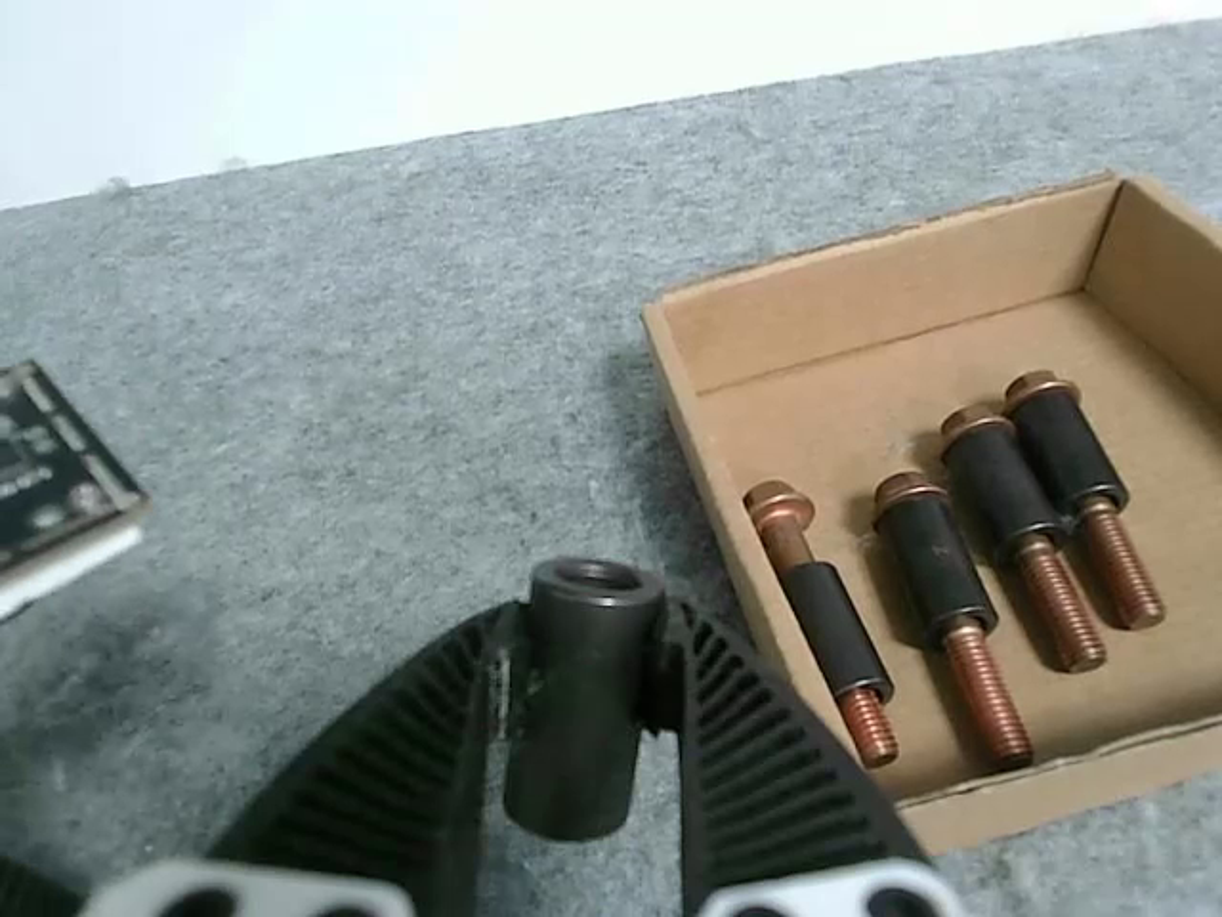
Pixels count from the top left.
I need the width of the black sleeve at <577, 747>.
=> ~0.021 m
Which of the cardboard box at <860, 308> and the black sleeve at <577, 747> is at the front, depth-wise?
=> the black sleeve
wondering how long the black sleeve at <577, 747> is
=> ~0.040 m
